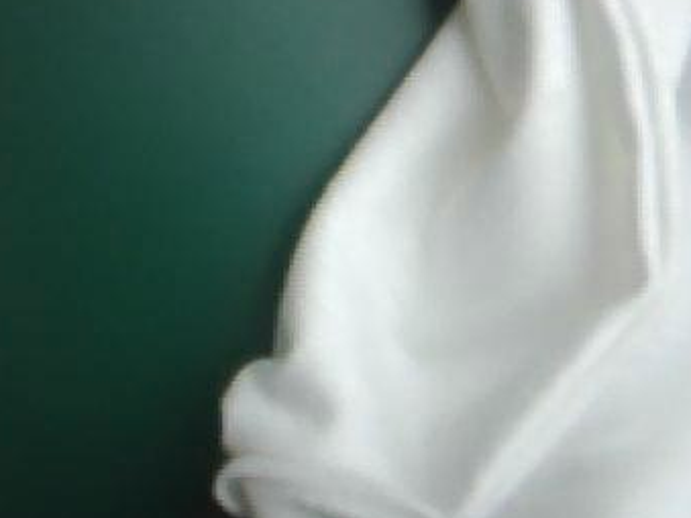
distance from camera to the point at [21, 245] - 0.11 m
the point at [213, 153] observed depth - 0.12 m
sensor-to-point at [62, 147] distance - 0.11 m
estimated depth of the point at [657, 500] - 0.12 m
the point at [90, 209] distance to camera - 0.11 m
